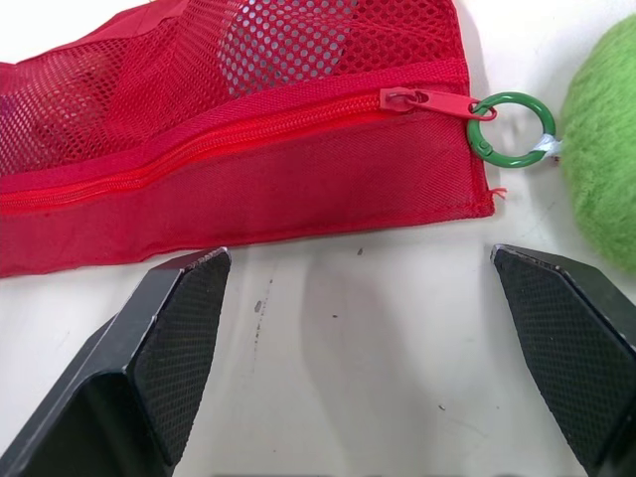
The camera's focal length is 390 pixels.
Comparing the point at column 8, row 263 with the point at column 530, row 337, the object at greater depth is the point at column 8, row 263.
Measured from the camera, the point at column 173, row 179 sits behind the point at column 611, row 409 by 2.8 inches.
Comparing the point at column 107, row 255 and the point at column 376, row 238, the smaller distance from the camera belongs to the point at column 376, row 238.
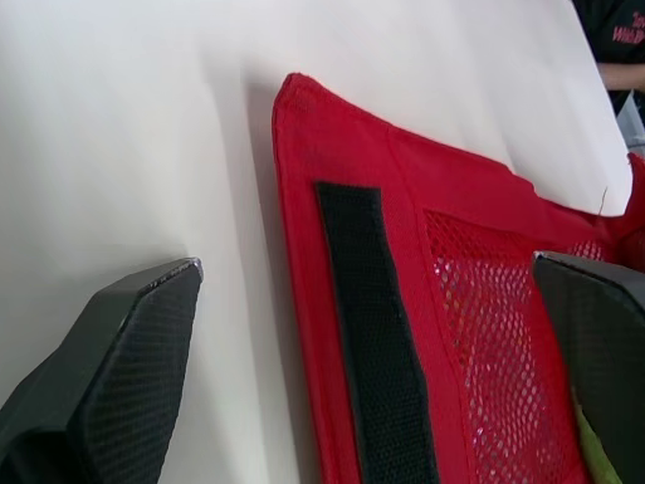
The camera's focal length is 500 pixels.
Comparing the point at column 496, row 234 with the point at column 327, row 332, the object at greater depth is the point at column 496, row 234.
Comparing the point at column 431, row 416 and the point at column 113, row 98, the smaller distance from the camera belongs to the point at column 113, row 98.
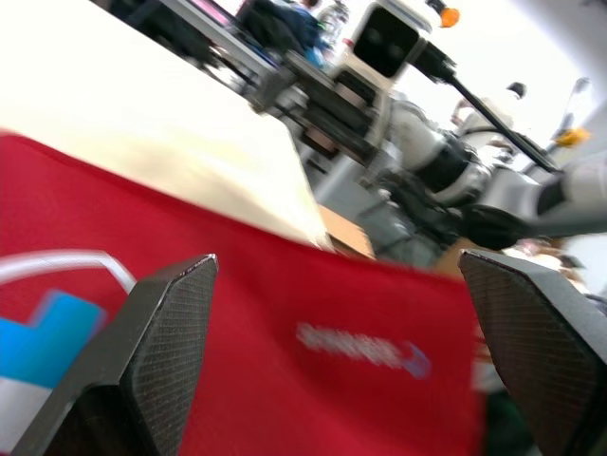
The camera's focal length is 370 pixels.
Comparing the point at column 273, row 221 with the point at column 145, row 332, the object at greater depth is the point at column 273, row 221.
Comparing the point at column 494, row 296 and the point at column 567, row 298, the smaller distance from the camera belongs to the point at column 567, row 298.
